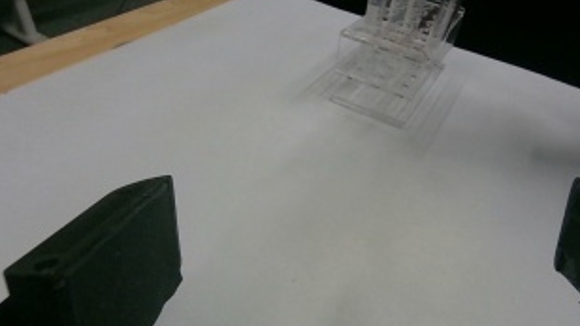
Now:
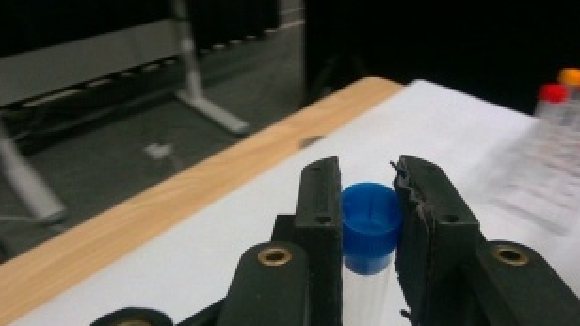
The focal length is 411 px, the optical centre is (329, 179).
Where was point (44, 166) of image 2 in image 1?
out of view
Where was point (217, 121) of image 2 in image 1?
hidden
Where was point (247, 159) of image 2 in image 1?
[36, 64]
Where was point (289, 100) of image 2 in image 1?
hidden
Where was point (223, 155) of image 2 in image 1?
[0, 60]
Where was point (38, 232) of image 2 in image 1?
out of view
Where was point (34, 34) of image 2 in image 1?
out of view
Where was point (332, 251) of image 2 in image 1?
on the gripper
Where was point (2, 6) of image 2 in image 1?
out of view
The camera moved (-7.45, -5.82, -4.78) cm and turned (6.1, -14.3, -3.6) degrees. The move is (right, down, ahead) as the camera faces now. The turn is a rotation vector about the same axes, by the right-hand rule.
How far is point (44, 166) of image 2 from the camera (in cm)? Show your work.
Match in image 1: out of view, so can't triangulate
Depth by eye: about 150.9 cm
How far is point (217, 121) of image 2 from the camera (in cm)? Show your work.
Match in image 1: hidden, so can't triangulate
Depth by eye: about 173.4 cm
